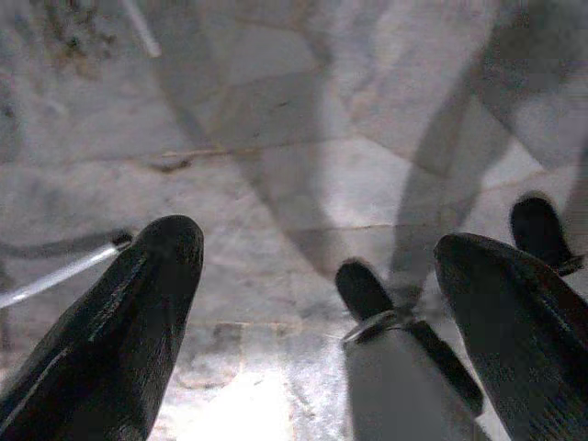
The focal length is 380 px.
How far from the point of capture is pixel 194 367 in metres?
0.651

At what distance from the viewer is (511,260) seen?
74mm

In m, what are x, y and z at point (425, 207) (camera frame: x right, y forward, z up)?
(0.215, 0.618, 0.020)

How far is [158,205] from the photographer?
2.171 feet

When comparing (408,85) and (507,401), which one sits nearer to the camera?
(507,401)

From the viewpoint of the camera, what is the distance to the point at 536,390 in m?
0.064

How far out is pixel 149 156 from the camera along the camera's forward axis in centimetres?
66.4

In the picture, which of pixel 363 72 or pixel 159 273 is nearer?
pixel 159 273

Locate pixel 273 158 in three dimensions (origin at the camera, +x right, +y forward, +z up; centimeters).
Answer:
(-4.0, 64.4, 10.5)

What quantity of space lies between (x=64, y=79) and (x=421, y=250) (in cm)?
71.1

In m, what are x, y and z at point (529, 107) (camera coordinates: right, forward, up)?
(0.381, 0.602, 0.181)

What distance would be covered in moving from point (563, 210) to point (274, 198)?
47.4cm

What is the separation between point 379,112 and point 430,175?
0.442ft

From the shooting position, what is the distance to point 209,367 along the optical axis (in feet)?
2.126

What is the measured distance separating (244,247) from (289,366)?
0.217 metres

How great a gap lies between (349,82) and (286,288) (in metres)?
0.369

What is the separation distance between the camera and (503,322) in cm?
7.3

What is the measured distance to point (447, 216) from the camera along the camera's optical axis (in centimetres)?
61.5

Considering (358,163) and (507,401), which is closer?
(507,401)

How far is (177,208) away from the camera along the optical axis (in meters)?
0.658

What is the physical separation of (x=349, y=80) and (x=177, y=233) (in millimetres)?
610
